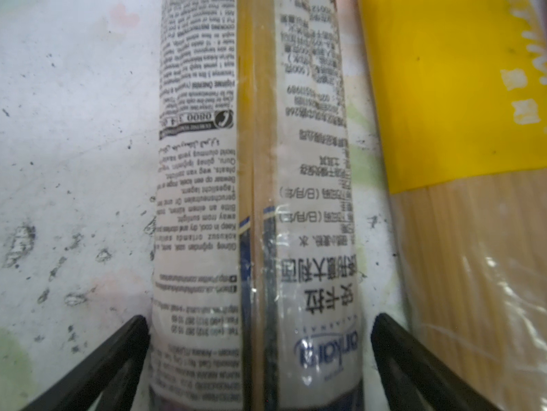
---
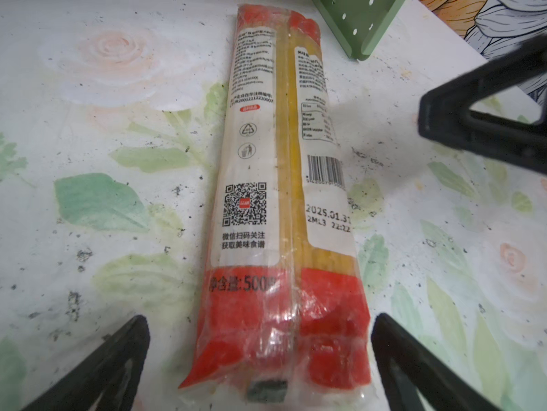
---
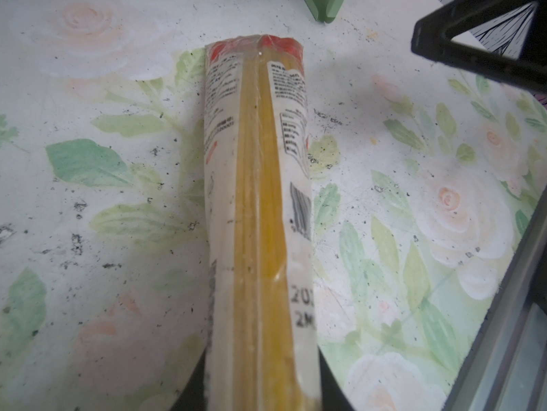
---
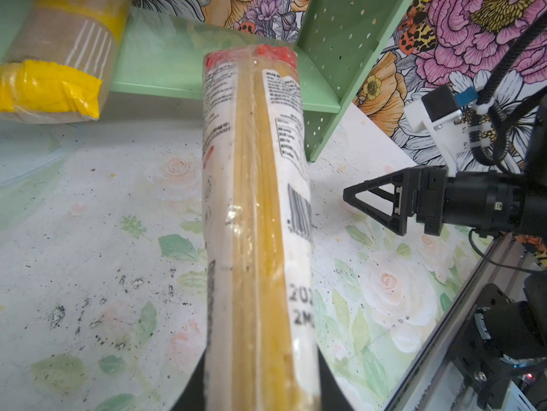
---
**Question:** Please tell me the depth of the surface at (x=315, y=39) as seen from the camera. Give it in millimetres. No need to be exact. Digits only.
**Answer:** 420

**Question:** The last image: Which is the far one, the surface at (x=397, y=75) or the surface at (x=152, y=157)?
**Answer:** surface at (x=397, y=75)

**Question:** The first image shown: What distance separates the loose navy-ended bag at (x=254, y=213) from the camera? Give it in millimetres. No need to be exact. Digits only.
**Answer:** 76

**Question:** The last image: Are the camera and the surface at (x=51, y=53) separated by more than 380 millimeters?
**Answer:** No

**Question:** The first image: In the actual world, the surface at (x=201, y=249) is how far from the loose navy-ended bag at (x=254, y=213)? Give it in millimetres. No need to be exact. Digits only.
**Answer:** 21

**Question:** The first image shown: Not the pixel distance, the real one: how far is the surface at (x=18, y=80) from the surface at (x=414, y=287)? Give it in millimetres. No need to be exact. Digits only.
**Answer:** 207

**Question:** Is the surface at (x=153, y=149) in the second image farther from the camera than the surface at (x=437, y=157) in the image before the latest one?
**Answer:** No

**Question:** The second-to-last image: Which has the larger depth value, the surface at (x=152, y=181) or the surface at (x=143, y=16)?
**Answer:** surface at (x=143, y=16)

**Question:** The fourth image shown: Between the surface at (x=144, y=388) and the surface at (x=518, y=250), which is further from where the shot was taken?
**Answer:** surface at (x=518, y=250)

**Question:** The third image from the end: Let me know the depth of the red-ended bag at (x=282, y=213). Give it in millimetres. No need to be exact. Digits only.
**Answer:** 122

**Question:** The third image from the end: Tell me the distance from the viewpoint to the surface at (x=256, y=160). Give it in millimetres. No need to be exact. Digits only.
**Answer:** 133

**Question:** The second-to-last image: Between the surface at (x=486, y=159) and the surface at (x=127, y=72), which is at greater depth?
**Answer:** surface at (x=486, y=159)

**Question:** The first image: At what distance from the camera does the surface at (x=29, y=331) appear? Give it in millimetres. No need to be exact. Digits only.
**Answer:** 93

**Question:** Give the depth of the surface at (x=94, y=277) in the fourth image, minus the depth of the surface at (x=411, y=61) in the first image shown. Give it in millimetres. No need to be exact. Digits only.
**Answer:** 142

